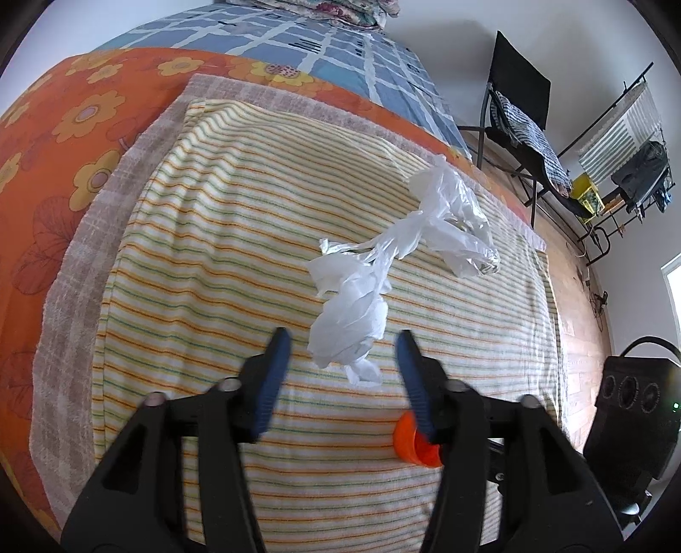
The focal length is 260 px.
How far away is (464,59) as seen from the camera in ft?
3.46

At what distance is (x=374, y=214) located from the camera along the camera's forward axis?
22.3 cm

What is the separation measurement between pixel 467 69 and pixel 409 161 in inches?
59.48

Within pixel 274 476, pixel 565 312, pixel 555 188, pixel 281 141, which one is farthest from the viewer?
pixel 565 312

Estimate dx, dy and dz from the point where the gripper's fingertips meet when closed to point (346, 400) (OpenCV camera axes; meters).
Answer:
(0.003, 0.046, 0.016)

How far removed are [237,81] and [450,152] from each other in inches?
14.25

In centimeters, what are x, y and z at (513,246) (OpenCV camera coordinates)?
(25.8, -3.3, 33.3)

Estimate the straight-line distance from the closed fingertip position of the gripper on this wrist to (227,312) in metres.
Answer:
0.07

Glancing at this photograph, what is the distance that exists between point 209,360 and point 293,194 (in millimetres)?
133

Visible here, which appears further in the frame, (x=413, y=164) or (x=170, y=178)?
(x=413, y=164)

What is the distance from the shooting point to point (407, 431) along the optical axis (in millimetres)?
140

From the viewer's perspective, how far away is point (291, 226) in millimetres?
182

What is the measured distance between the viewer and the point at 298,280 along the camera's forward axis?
167 millimetres

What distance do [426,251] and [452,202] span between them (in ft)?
0.17

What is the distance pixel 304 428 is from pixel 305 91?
0.38 meters

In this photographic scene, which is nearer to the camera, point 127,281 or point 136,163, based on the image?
point 127,281

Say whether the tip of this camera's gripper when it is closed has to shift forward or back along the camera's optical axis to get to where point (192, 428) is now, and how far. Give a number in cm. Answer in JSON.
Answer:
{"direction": "back", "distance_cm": 6.9}

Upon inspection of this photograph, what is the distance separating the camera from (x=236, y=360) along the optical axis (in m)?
0.13

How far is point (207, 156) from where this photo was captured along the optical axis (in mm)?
174

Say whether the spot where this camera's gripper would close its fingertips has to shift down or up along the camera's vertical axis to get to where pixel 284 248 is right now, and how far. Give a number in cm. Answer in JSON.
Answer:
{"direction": "up", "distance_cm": 4.8}

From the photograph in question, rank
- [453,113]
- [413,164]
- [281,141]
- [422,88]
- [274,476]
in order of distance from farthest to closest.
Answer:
1. [453,113]
2. [422,88]
3. [413,164]
4. [281,141]
5. [274,476]

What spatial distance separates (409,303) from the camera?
0.650 ft

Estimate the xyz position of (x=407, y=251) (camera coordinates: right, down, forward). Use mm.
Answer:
(50, -13, 191)

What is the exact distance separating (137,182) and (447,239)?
244 millimetres

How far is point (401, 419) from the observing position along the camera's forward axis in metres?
0.15

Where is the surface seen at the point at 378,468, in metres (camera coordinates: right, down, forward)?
(0.024, 0.130, 0.134)
